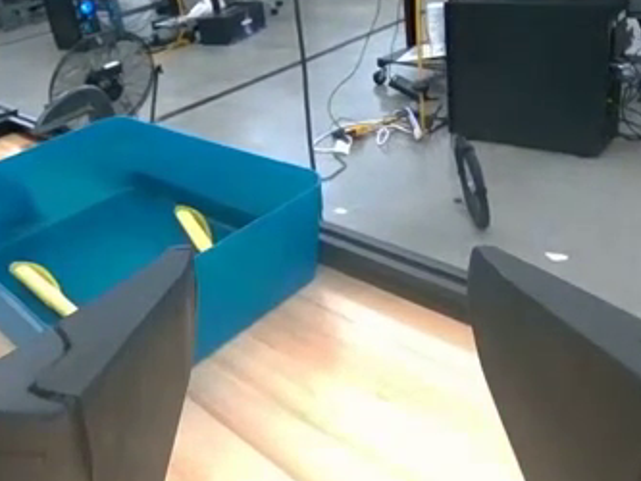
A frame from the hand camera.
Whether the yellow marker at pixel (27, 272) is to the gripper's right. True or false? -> false
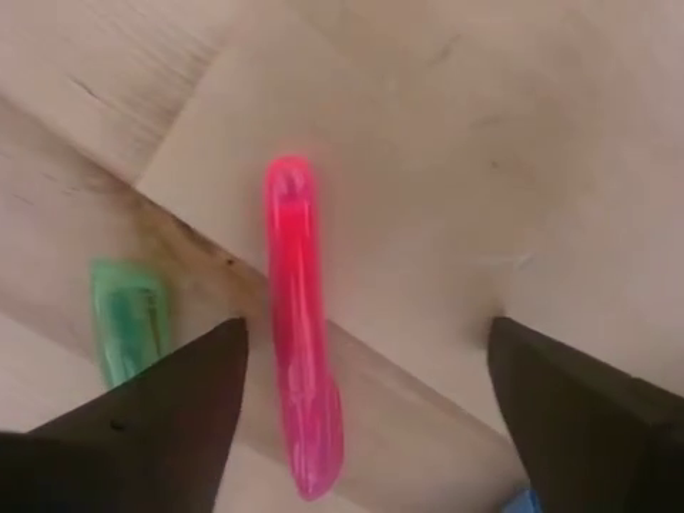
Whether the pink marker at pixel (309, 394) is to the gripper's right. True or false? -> false
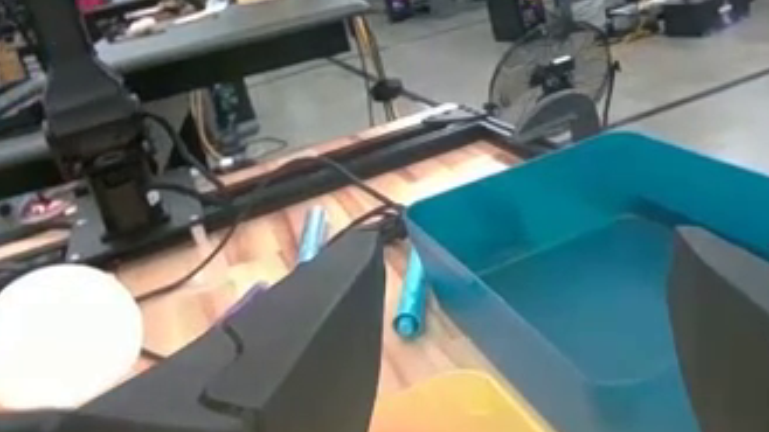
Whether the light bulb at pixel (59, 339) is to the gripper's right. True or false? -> false
